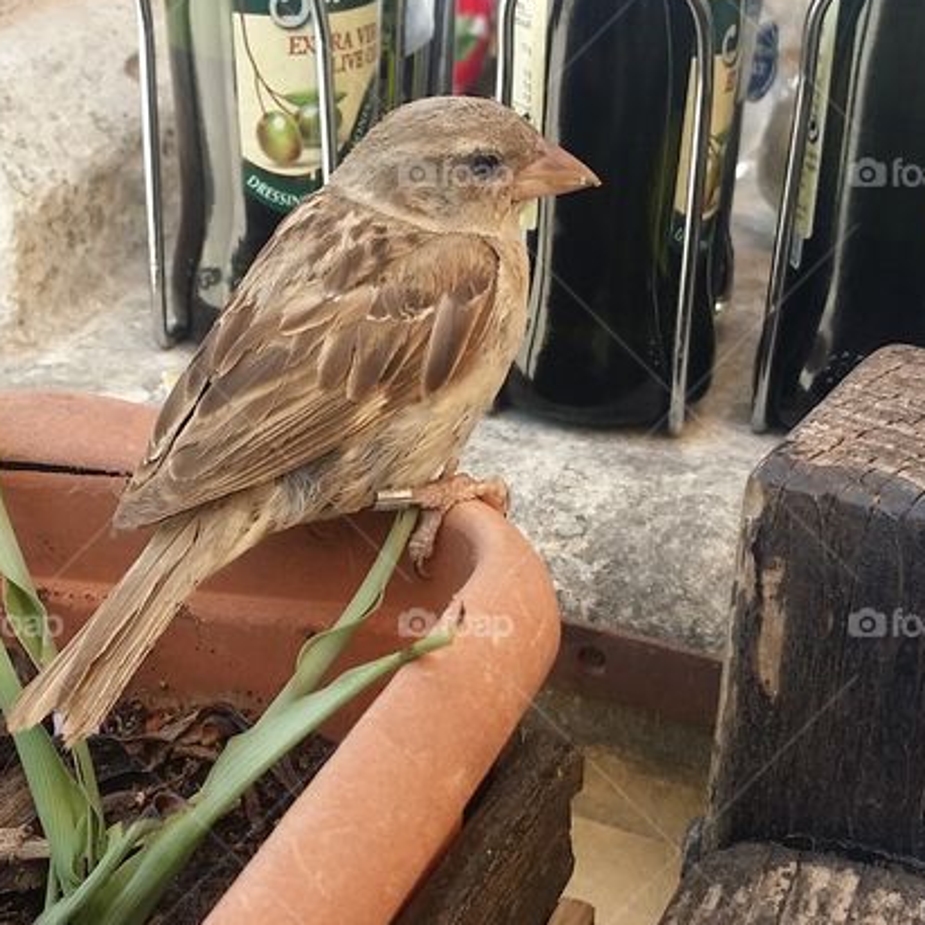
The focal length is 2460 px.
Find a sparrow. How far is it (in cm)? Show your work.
Location: (331, 376)
Edge pixels: (25, 728), (530, 124)
Span in pixels = √((530 − 25)² + (728 − 124)²) = 787 px
Actual span ≈ 15.2 cm
Depth = focal length × actual span ÷ span in pixels = 2460 × 15.2 ÷ 787 = 47.5 cm
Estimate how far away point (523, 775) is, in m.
0.416
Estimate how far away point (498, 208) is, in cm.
52.3
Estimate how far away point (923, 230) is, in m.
0.583
